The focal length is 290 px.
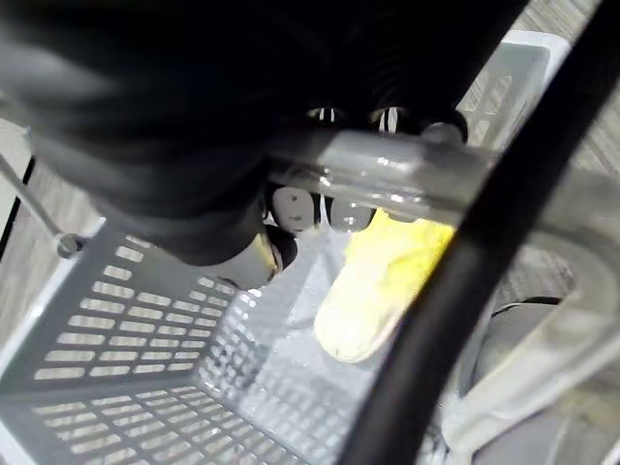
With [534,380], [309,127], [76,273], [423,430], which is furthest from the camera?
[76,273]

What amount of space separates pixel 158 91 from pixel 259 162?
0.085 feet

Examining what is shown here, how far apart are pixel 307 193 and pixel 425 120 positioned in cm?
3.9

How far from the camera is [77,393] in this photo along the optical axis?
244 mm

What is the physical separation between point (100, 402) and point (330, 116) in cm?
29.6

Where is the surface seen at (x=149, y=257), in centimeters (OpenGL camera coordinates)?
(-14.2, -1.2, -27.3)

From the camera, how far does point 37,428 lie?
7.77 inches

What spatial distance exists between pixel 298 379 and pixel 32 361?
23.8 cm

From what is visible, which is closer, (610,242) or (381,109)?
(610,242)

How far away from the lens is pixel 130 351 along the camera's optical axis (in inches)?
11.14

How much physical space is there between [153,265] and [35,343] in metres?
0.100

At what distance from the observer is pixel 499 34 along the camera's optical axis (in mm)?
59

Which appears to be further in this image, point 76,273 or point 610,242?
point 76,273

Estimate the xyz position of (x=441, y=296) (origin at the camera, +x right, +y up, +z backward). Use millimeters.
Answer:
(20, -8, -42)

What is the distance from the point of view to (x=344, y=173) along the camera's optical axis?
6.5 cm

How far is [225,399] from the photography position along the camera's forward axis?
1.041 feet

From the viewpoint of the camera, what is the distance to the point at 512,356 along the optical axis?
0.112m

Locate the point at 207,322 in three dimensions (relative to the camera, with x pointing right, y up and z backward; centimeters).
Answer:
(-11.1, -9.2, -34.4)

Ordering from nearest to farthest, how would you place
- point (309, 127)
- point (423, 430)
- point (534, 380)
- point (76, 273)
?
point (423, 430)
point (309, 127)
point (534, 380)
point (76, 273)

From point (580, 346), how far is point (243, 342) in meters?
0.329

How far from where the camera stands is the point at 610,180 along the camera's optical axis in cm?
4.7

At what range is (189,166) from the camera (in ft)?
0.201

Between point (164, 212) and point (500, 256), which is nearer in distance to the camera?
point (500, 256)
